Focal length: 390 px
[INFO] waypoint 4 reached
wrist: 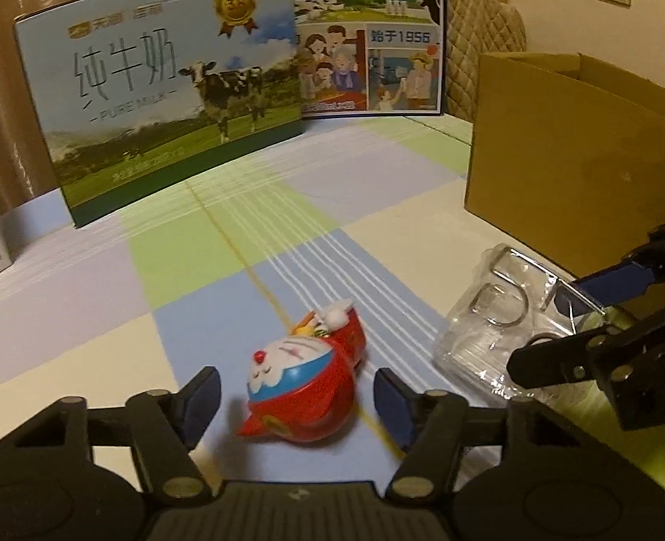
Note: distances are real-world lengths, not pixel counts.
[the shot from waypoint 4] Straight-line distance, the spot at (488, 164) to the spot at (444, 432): 235 millimeters.
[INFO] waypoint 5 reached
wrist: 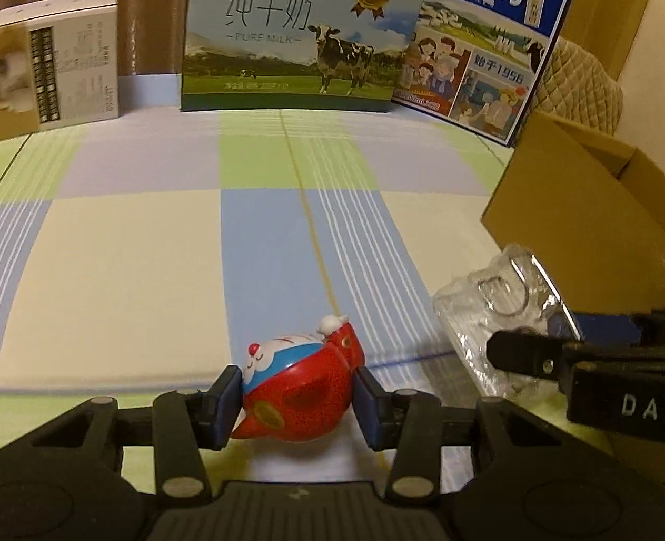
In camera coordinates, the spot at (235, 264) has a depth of 259 millimeters.
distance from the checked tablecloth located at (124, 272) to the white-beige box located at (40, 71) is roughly 252 millimeters
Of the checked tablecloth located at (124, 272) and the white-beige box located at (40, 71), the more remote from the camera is the white-beige box.
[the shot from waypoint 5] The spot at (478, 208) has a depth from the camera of 386 millimeters.
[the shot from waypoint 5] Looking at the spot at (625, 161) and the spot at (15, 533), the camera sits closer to the spot at (15, 533).
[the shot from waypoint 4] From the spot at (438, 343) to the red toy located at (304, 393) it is 81 millimeters.
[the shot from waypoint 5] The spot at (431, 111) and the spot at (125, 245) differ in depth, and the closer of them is the spot at (125, 245).
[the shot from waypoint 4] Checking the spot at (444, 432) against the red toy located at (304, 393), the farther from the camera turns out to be the red toy located at (304, 393).
